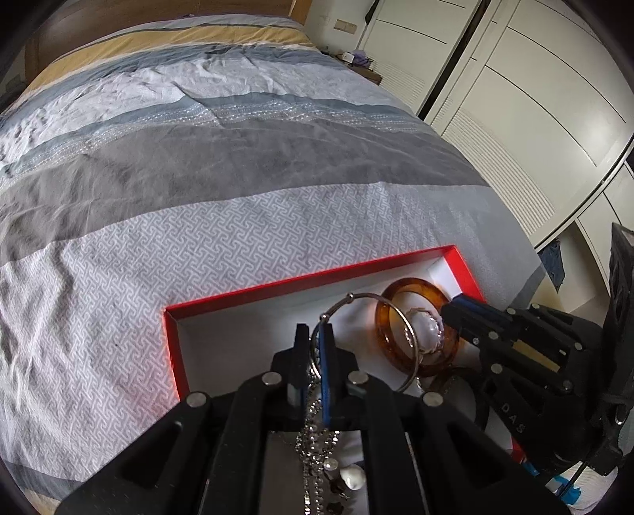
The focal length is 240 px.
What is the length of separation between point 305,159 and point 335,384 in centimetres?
21.3

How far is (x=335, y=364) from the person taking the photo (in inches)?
3.34

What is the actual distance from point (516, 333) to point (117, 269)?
26.8 centimetres

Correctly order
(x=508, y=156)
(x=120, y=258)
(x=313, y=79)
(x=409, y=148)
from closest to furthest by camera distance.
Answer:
(x=120, y=258), (x=409, y=148), (x=313, y=79), (x=508, y=156)

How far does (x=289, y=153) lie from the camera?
228 millimetres

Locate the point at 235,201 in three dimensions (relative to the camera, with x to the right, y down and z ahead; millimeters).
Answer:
(-60, -51, 176)

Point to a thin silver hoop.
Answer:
[412, 340]

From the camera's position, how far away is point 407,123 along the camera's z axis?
412 mm

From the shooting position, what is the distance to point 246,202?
0.178 metres

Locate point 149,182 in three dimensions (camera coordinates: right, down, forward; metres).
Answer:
(-0.142, -0.073, 0.167)

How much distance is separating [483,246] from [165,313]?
31.7 centimetres

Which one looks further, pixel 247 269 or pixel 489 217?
pixel 489 217

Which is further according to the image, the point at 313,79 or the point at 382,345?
the point at 313,79

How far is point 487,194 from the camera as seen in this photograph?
0.348 m

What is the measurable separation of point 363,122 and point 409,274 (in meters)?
0.295

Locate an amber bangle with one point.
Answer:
[416, 282]

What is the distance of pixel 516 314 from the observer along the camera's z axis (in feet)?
0.406

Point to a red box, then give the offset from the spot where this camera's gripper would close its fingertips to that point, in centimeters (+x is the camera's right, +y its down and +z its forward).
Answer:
(297,283), offset (-0.8, -2.6, -0.6)

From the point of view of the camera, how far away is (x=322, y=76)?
47.6cm

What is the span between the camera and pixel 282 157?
0.220 m
